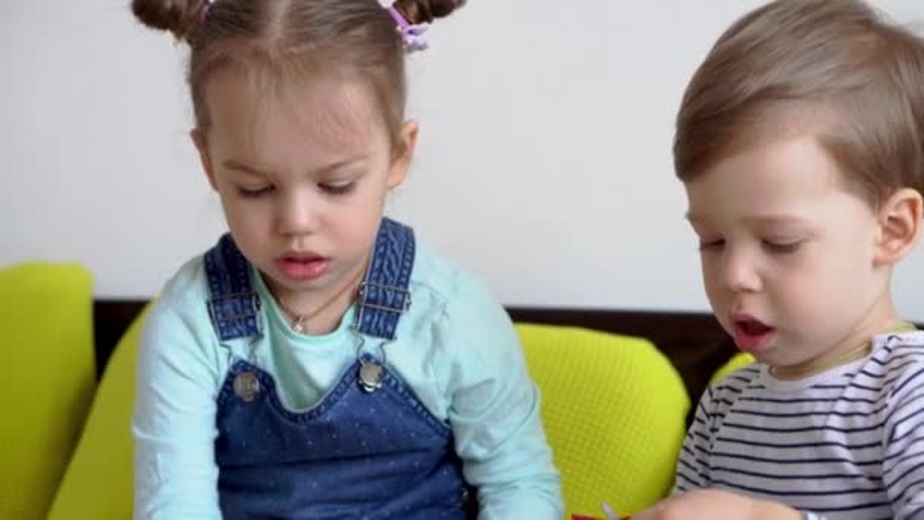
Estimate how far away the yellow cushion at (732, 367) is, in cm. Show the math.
Opposite edges: (708, 381), (753, 357)
Real span ≈ 5.7 cm
Apparent span = √((753 - 708)² + (381 - 357)²) = 51 px
Focal length ≈ 1230 px
Distance from the camera = focal length × real span / apparent span = 1230 × 5.7 / 51 = 137.5 cm
